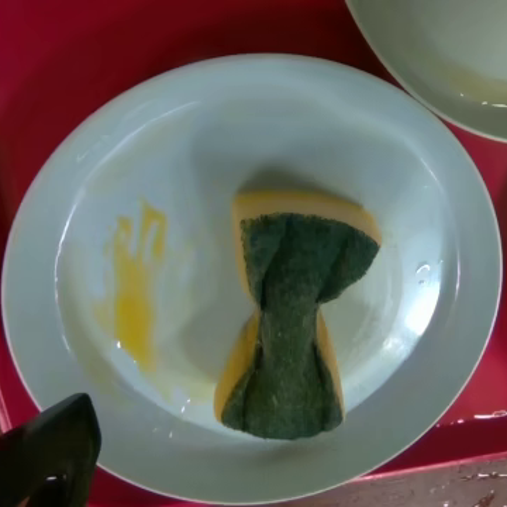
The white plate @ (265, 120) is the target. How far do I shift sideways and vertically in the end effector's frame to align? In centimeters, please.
1.8 centimeters left, then 4.3 centimeters up.

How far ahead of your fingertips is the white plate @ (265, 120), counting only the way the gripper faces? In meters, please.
Approx. 0.099 meters.

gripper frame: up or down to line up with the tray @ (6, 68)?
Up.

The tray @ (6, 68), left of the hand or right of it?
Left.

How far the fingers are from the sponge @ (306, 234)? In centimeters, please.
Approx. 7.0 centimeters.

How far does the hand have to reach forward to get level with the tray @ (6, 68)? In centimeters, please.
Approx. 8.7 centimeters.

